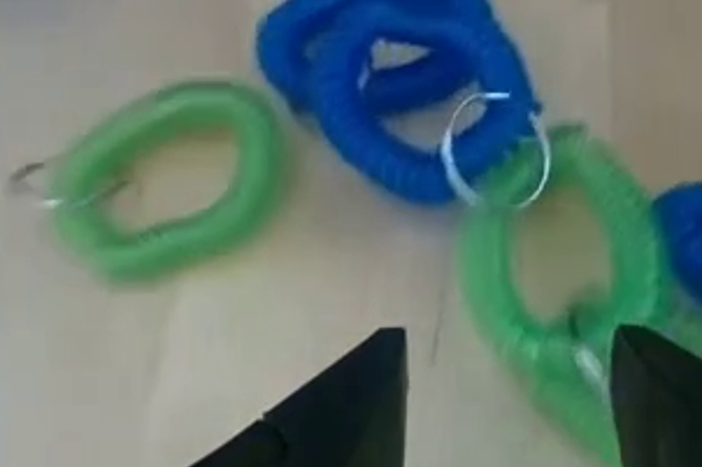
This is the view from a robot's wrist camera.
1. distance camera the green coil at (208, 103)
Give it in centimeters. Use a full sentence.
The distance from the camera to the green coil at (208, 103) is 18 centimeters.
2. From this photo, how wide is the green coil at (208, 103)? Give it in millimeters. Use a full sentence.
In reality, the green coil at (208, 103) is 56 millimeters wide.
